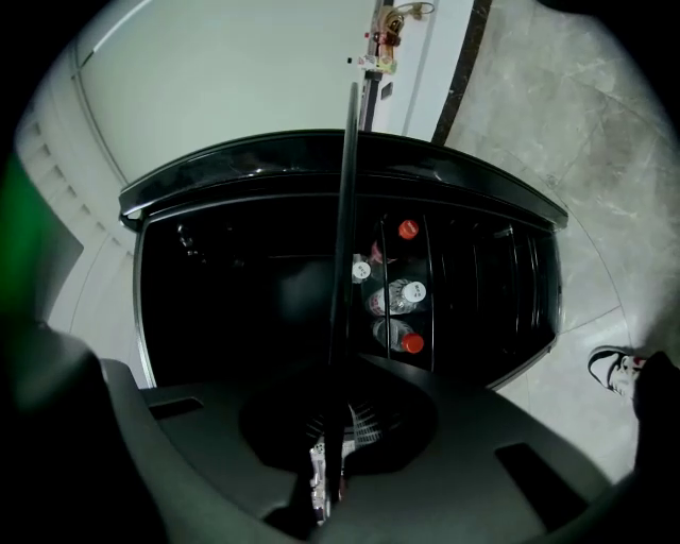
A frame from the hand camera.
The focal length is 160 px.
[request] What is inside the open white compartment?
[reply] The open compartment is black, not white, and it holds some bottles.
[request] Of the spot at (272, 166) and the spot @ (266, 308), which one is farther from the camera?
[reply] The spot @ (266, 308)
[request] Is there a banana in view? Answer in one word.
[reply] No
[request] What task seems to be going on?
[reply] A gripper seems to be reaching toward bottles in an open black compartment, perhaps to take one out or put one in.
